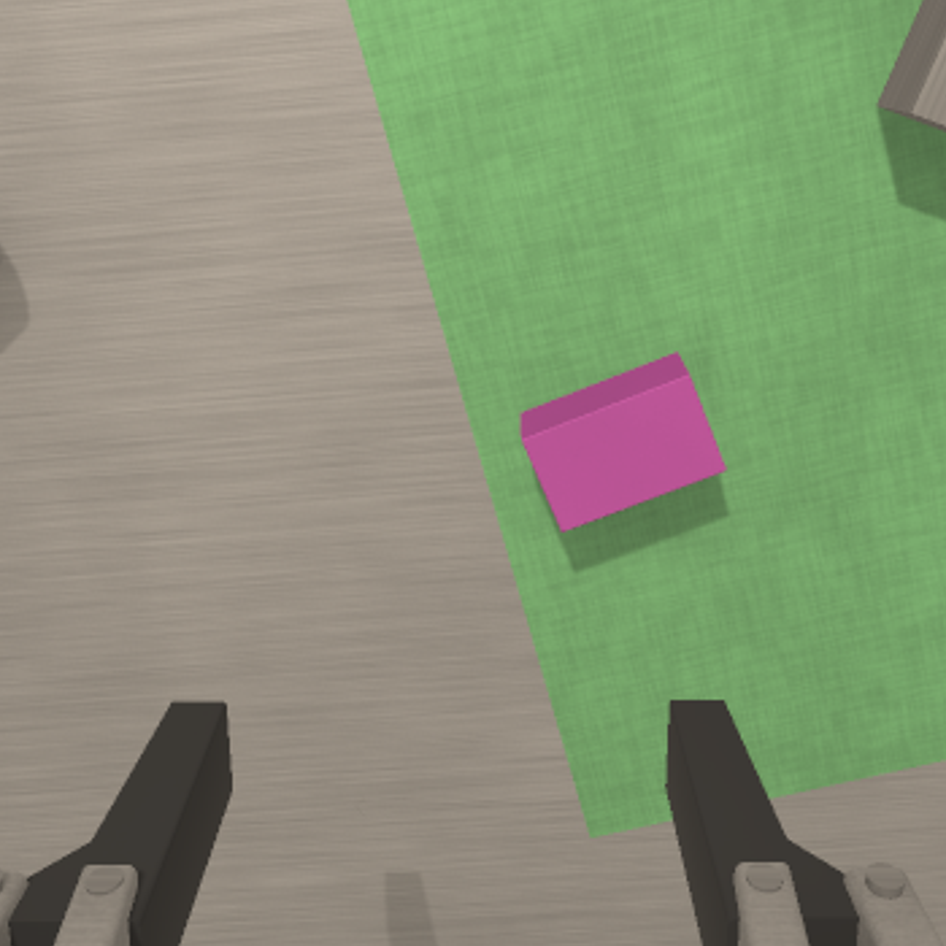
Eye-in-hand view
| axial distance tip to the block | 85 mm |
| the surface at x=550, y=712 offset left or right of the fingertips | right: 23 mm |
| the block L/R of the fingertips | right |
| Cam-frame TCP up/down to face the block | up |
